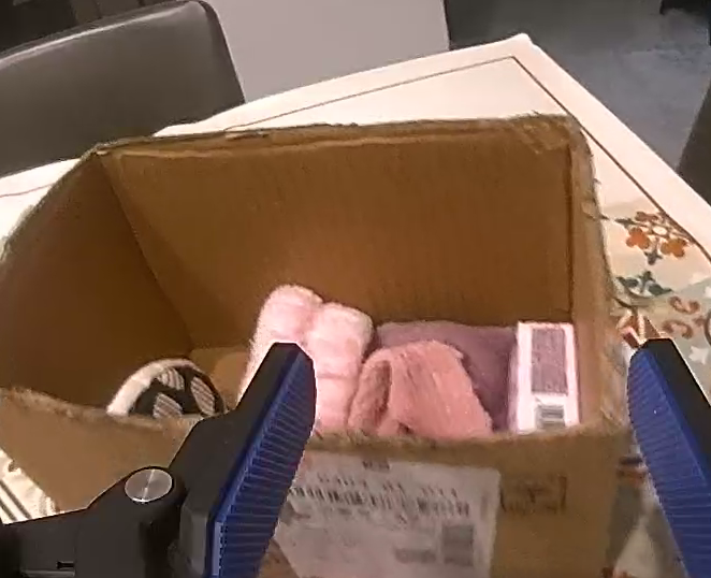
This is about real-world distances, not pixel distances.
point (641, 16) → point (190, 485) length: 2650 millimeters.
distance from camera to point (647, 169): 431 millimeters.
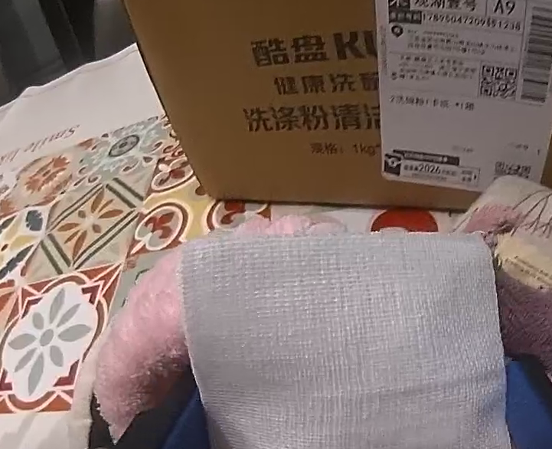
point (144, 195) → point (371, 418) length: 257 millimeters.
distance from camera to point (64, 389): 207 millimeters.
